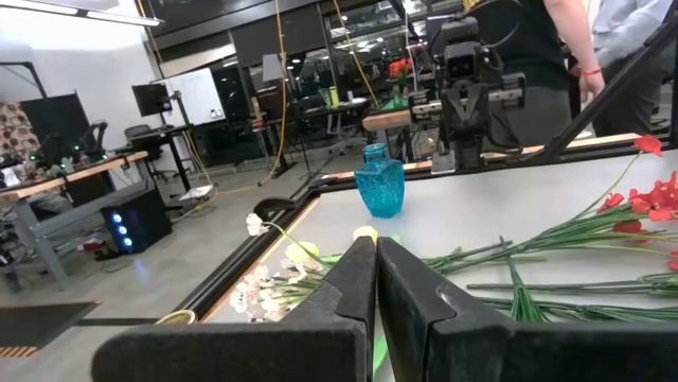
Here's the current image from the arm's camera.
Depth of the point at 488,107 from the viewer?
It's 2 feet away.
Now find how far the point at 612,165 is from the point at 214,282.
2 feet
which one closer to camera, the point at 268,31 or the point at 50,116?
It's the point at 50,116.
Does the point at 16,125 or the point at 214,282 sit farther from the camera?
Farther: the point at 16,125
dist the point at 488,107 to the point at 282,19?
About 16 feet, straight-line.
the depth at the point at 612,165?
Maybe 2 feet.
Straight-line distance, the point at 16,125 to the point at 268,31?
The distance is about 10 feet.
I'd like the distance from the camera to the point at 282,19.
16 feet.
